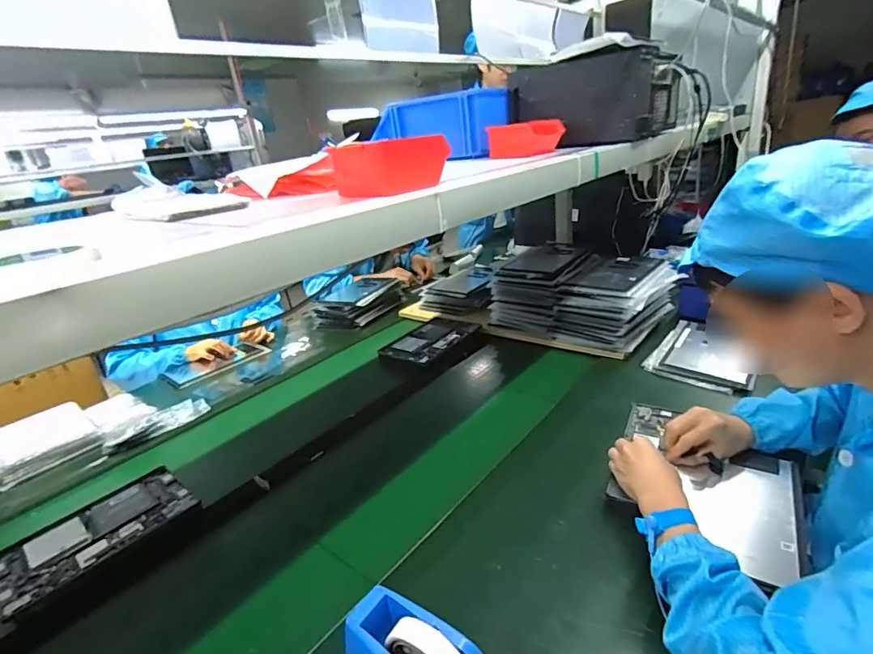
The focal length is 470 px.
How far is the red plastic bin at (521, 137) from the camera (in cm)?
104.7
